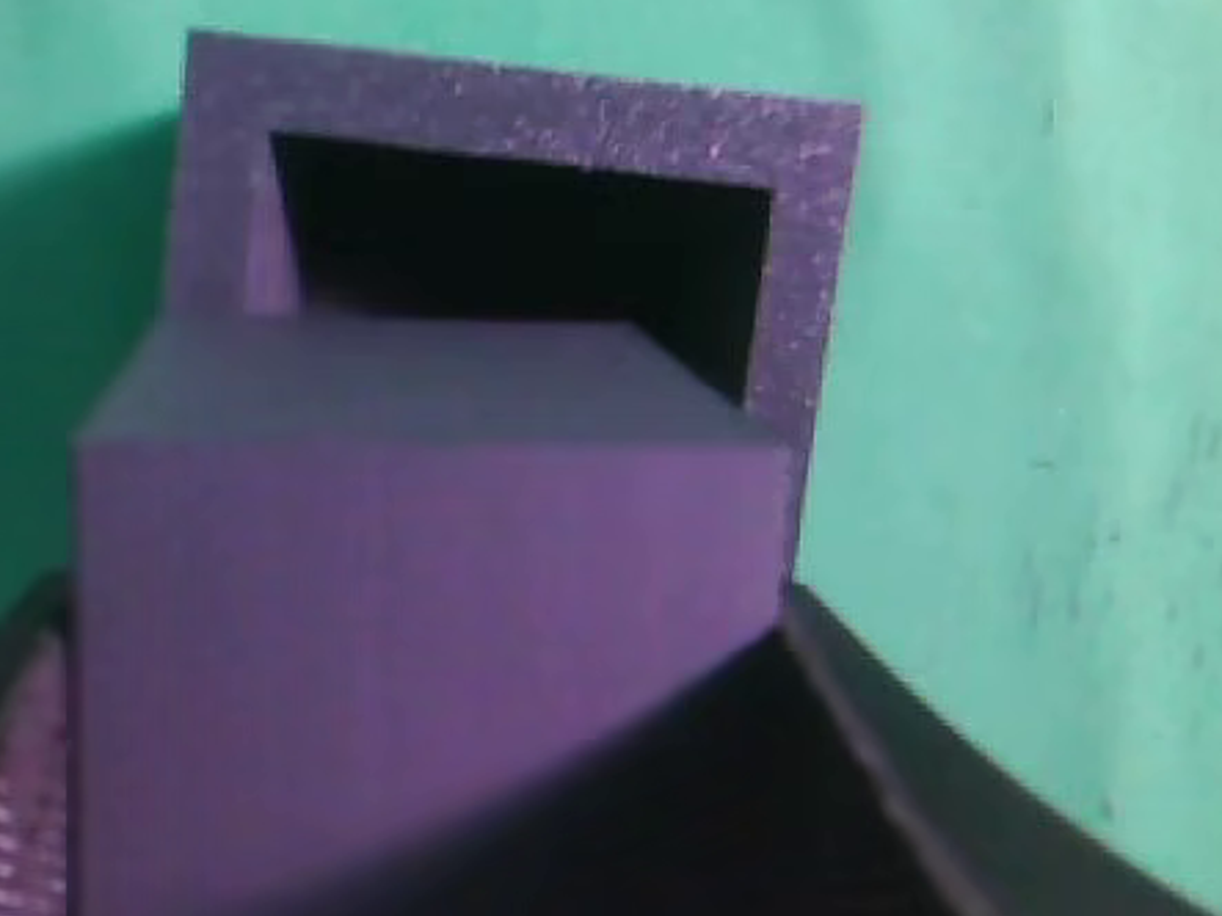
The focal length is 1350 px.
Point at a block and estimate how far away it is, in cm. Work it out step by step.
Position in the image: (404, 561)
Edges: (78, 656), (726, 656)
Size in pixels = 726 − 78 = 648 px
Real size ≈ 4.7 cm
Depth = focal length × real size ÷ size in pixels = 1350 × 4.7 ÷ 648 = 9.8 cm
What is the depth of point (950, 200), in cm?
24.0
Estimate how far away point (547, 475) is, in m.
0.10
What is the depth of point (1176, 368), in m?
0.24
